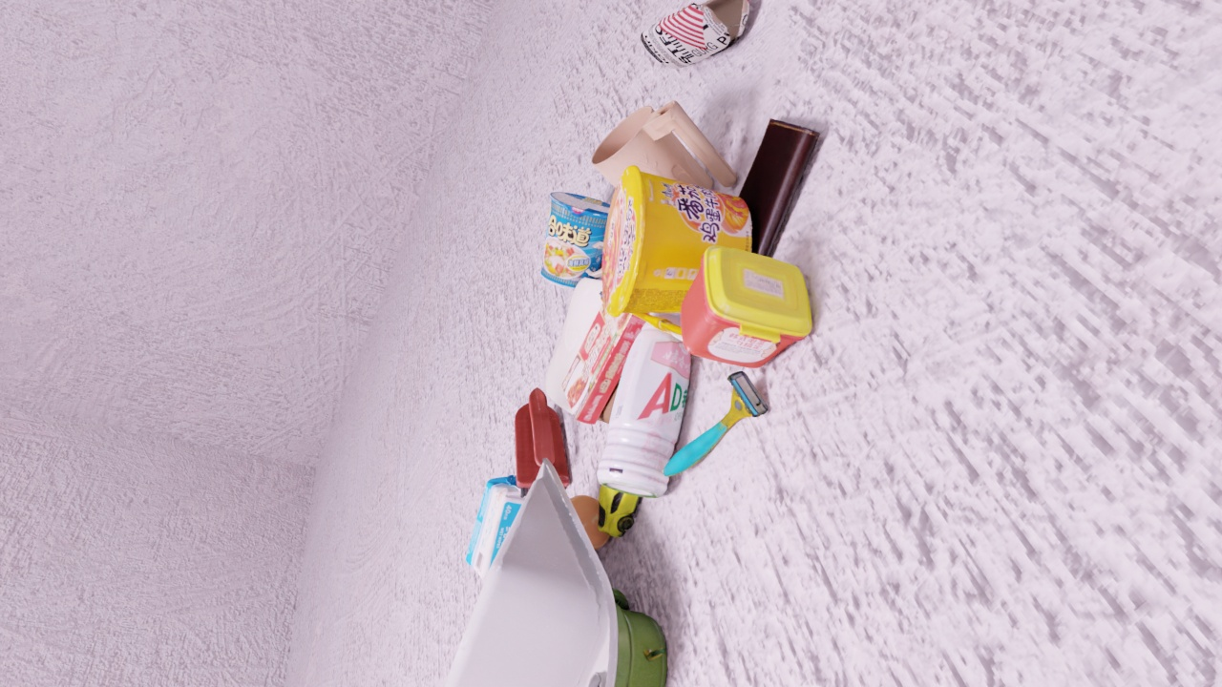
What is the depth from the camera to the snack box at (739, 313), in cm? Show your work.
Opposite edges: (681, 307), (811, 306)
True span parallel to the image plane ≈ 10.6 cm
Apparent span = √((811 - 681)² + (307 - 306)²) = 130 px
Focal length ≈ 880 px
Distance from the camera = focal length · true span / apparent span = 880 · 10.6 / 130 = 71.8 cm
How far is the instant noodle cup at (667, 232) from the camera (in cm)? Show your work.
Opposite edges: (636, 166), (636, 314)
True span parallel to the image plane ≈ 13.6 cm
Apparent span = 314 - 166 = 148 px
Distance from the camera = focal length · true span / apparent span = 880 · 13.6 / 148 = 80.9 cm
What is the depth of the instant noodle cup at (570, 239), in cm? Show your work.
Opposite edges: (580, 194), (567, 286)
True span parallel to the image plane ≈ 12.1 cm
Apparent span = √((580 - 567)² + (286 - 194)²) = 93 px
Distance from the camera = focal length · true span / apparent span = 880 · 12.1 / 93 = 114.5 cm
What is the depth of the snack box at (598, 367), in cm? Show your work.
Opposite edges: (629, 314), (579, 421)
True span parallel to the image plane ≈ 12.8 cm
Apparent span = √((629 - 579)² + (421 - 314)²) = 118 px
Distance from the camera = focal length · true span / apparent span = 880 · 12.8 / 118 = 95.5 cm
